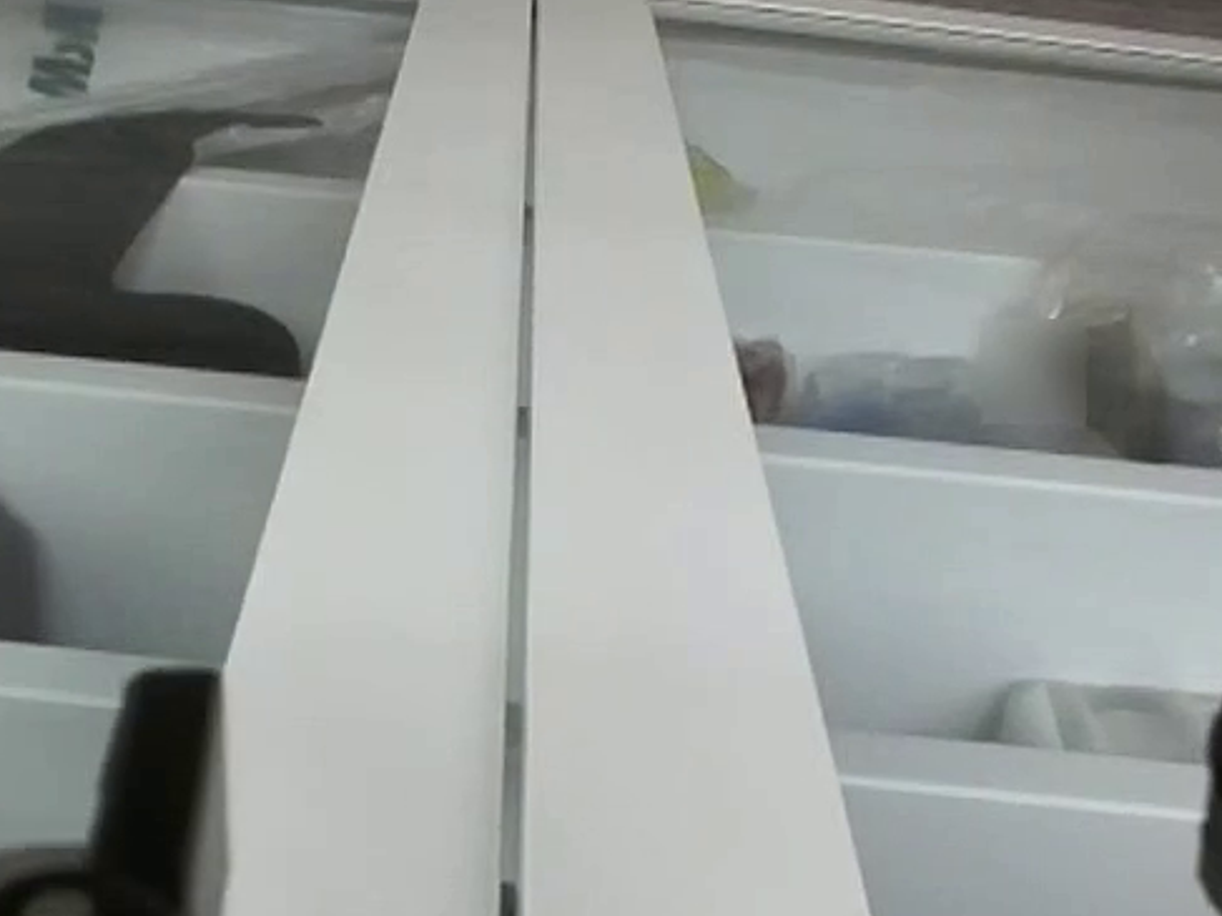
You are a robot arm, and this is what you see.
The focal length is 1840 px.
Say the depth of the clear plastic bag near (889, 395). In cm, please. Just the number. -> 90.0
